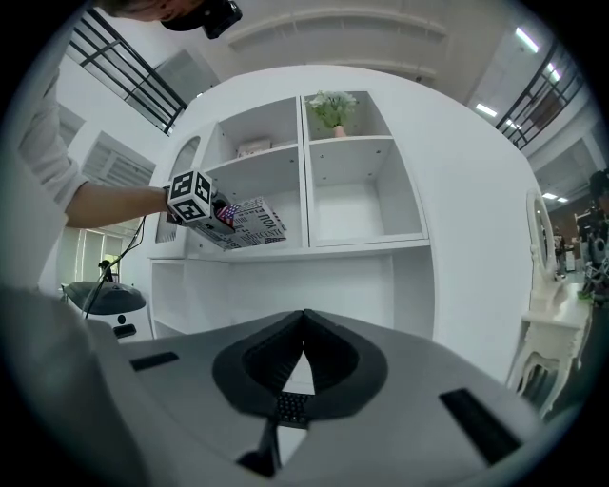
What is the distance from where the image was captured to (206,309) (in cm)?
43.1

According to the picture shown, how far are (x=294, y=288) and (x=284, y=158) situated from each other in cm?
46.8

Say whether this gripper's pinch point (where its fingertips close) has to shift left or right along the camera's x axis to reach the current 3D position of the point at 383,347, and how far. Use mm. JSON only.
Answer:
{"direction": "right", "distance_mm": 45}

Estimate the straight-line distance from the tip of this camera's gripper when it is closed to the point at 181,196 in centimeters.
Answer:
27.2

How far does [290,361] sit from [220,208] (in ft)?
1.238

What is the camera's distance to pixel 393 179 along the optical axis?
15.27 inches

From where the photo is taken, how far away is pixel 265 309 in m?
0.544

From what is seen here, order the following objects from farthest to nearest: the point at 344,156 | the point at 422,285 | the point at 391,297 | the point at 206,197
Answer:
the point at 391,297 → the point at 344,156 → the point at 422,285 → the point at 206,197

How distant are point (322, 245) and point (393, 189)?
0.314m

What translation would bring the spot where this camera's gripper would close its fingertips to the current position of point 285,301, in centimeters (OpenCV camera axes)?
(-6.3, 17.8, 43.0)

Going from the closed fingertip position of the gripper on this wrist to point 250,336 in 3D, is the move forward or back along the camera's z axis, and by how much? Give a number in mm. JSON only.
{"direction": "back", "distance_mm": 40}

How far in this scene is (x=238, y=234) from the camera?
40.5 centimetres

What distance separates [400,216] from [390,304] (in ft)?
1.078

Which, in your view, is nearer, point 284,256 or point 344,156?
point 284,256

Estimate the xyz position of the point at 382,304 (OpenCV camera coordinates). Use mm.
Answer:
(293, 236, 474)

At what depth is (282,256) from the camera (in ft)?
1.155

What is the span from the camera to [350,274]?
0.514 m

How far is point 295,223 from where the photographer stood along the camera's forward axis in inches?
23.22

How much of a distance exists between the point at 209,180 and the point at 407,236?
18.05 inches

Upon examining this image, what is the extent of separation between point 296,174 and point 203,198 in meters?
0.362

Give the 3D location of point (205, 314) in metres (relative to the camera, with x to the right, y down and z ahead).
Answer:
(-0.354, 0.260, 0.423)

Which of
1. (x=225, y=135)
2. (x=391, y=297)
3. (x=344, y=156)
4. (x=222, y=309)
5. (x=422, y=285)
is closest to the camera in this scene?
(x=422, y=285)

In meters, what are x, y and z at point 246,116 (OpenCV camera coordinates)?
(-0.257, -0.568, 0.500)

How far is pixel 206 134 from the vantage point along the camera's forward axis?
1.569 ft

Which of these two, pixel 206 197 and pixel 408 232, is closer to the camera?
pixel 206 197

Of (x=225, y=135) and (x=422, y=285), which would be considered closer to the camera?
(x=422, y=285)

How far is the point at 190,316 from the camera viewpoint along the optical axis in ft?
1.197
